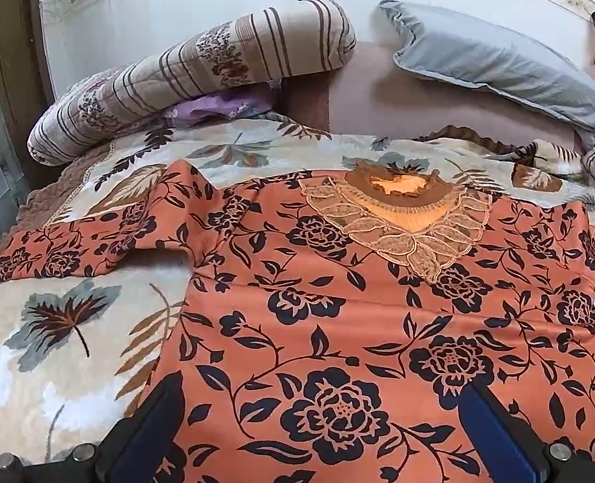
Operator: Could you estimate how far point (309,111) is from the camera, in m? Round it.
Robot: 0.64 meters.
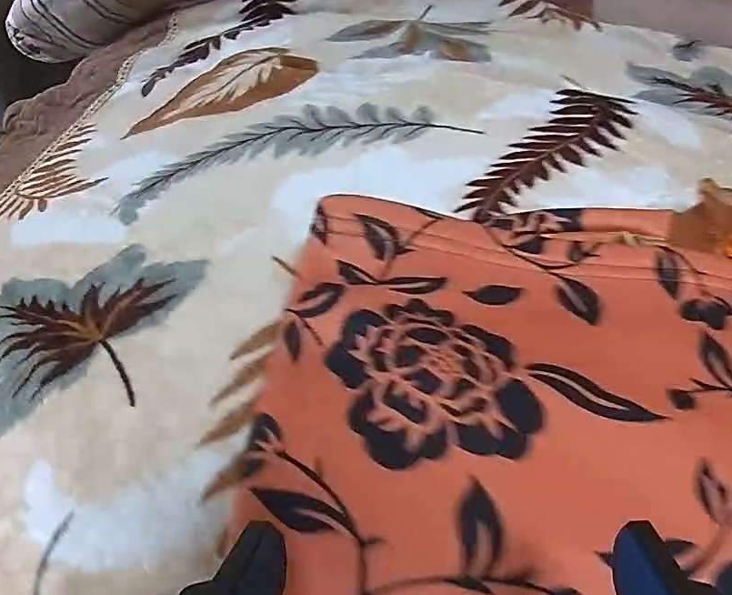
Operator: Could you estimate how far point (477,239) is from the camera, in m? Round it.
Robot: 0.25 meters.
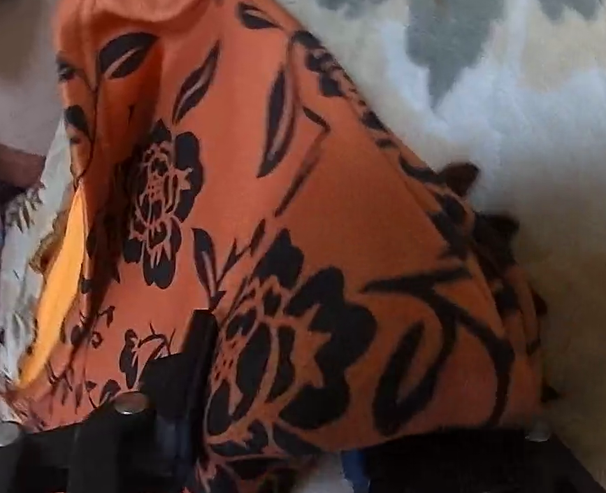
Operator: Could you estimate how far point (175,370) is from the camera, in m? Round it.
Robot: 0.09 meters.
